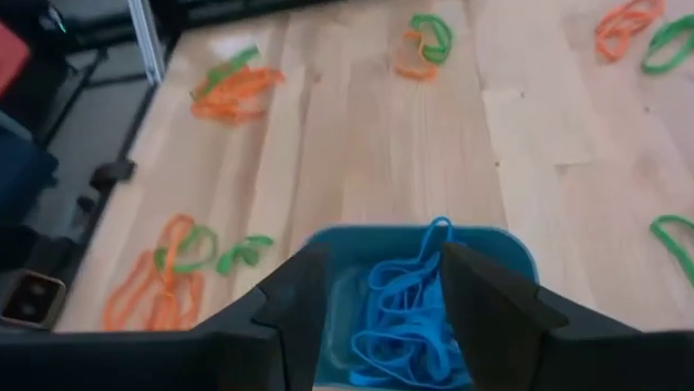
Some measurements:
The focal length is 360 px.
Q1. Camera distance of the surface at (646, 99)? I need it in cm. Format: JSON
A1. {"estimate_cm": 31.9}

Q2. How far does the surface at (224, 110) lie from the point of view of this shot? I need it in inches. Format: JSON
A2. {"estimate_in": 17.2}

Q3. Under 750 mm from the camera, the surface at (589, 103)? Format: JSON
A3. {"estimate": true}

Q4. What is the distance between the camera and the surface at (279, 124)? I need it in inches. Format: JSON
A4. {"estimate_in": 16.1}

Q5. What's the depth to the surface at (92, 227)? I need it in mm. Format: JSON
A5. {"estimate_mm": 395}

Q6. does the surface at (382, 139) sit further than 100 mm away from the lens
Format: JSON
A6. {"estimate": true}

